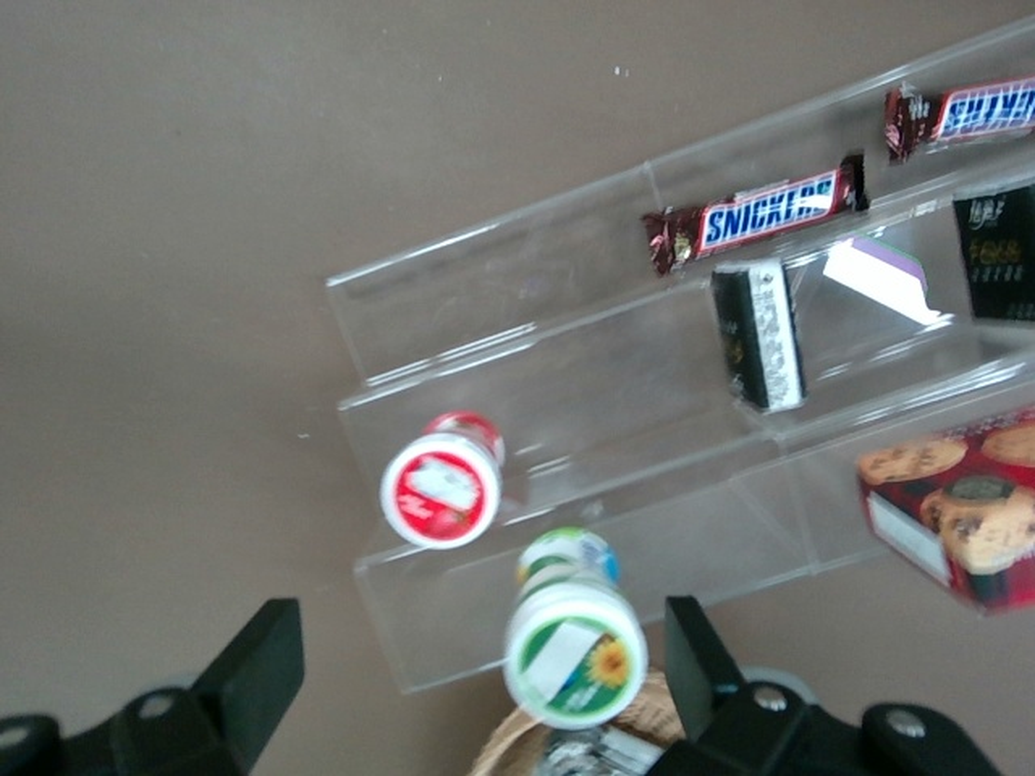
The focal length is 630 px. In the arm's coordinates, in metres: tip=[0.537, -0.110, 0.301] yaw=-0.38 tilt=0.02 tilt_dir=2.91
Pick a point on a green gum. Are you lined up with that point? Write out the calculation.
Green gum: pixel (574, 652)
Where the gripper would land: (523, 405)
Gap right in the picture ≈ 0.025 m
Gap up in the picture ≈ -0.061 m
Picture right, in the arm's axes = (cos(yaw), sin(yaw)) = (cos(-0.38), sin(-0.38)) = (0.929, -0.371)
Picture up, in the arm's axes = (-sin(yaw), cos(yaw)) = (0.371, 0.929)
Move = gap right × picture right + gap up × picture up = 0.025 × (0.929, -0.371) + (-0.061) × (0.371, 0.929) = (0.001, -0.066) m
Goal = tip + move = (0.537, -0.110) + (0.001, -0.066) = (0.538, -0.176) m
Distance to move = √(0.001² + (-0.066)²) = 0.066 m
Lined up (within 0.02 m)? 0.066 ≥ 0.02, so no
